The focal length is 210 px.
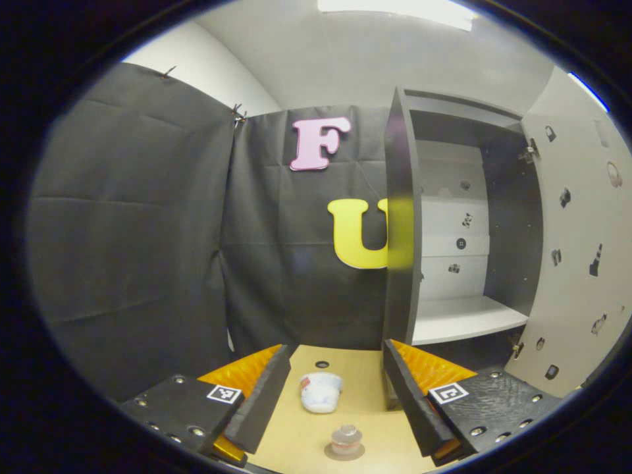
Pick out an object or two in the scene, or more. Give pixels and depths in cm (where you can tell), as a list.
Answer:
- cabinet (470, 217): 58.4 cm
- coaster (357, 453)

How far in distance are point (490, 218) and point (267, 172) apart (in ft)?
3.19

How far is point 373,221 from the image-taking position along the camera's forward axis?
834mm

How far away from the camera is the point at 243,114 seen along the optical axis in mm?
1077

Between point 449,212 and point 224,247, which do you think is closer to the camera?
point 449,212

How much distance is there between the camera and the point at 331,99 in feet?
6.25

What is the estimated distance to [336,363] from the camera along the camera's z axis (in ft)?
2.39

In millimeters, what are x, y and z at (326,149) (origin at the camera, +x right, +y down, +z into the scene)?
(40, -476, 922)

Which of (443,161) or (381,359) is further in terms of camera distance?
(381,359)

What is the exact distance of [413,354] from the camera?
0.11 meters

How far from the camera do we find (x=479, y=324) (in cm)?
36.6

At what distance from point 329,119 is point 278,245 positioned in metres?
0.76

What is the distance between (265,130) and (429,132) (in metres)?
0.83

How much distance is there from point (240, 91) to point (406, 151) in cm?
174.4

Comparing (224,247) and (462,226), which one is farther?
(224,247)

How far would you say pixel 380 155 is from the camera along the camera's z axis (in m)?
0.87

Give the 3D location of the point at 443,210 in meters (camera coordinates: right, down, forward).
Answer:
(0.426, -0.105, 0.609)

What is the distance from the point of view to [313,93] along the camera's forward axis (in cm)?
183.9
